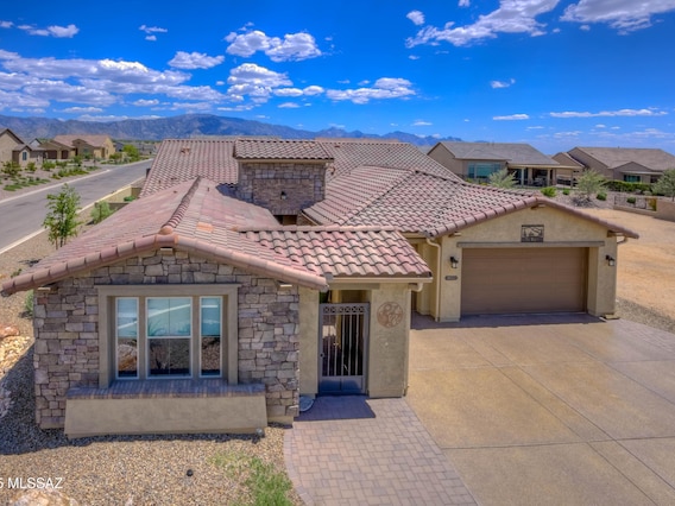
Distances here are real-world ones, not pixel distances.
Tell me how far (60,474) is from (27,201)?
43793 mm

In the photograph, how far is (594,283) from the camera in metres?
17.7

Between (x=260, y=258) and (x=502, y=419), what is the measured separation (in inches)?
214

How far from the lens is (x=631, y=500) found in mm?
7938

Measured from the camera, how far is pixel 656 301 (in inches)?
771

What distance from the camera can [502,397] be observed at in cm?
1154

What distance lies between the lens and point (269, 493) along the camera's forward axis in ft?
24.8

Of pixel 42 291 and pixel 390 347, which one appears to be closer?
pixel 42 291

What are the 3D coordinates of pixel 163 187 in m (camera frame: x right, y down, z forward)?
(-7.88, -2.99, 25.29)

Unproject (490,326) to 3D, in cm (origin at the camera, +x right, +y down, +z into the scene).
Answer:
(457, 219, 1666)

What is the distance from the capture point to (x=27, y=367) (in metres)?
12.5

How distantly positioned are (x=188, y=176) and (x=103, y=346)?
18.3 meters

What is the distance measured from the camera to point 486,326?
16.7 meters

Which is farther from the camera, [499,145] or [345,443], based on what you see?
[499,145]

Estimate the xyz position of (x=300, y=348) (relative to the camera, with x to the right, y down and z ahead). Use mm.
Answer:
(-738, 1887, 11013)

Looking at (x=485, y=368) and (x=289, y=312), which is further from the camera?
(x=485, y=368)

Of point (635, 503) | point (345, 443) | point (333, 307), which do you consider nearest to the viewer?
point (635, 503)

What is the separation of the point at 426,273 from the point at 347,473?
13.3ft

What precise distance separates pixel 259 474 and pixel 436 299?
386 inches

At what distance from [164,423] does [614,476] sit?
7.26 m

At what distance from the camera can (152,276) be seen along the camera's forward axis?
9521 mm

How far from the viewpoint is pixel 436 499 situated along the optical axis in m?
7.90

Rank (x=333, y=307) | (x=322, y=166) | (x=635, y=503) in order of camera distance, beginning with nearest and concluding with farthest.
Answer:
(x=635, y=503), (x=333, y=307), (x=322, y=166)
